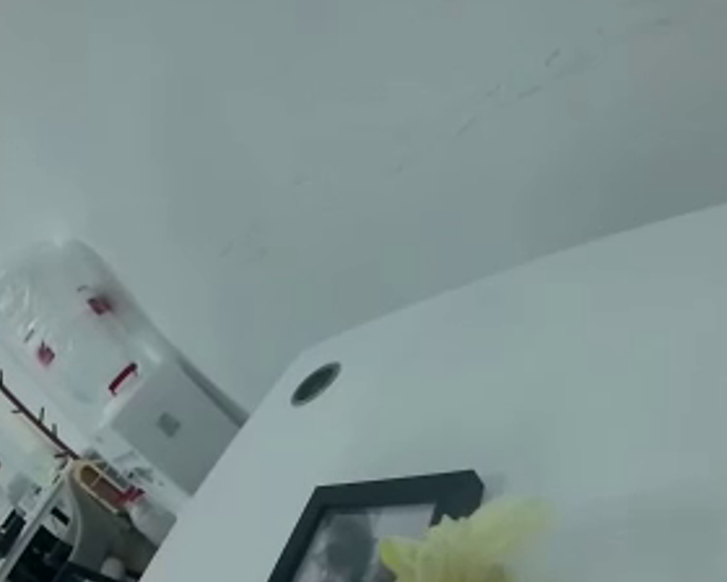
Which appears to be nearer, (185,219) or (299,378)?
(299,378)

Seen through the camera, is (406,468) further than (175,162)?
No

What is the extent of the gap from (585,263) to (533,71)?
13.25 inches

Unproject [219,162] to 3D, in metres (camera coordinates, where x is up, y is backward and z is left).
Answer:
(0.252, -0.786, 0.278)

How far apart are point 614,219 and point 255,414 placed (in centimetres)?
57.3

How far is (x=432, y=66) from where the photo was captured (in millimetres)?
553

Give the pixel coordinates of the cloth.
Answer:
(453, 570)

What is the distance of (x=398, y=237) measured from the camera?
2.313ft

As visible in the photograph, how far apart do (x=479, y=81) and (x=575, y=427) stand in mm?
519

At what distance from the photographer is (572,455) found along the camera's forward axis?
0.155 meters

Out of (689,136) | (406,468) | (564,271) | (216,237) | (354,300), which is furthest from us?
(216,237)

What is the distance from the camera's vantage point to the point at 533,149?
541 millimetres

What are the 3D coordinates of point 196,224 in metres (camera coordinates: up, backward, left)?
(0.153, -0.892, 0.366)

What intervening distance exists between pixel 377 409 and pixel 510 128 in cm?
45.2

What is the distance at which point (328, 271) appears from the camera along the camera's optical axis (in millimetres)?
805

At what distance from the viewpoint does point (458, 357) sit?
0.298 metres

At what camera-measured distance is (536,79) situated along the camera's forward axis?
19.58 inches

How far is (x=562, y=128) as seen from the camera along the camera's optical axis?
509 millimetres
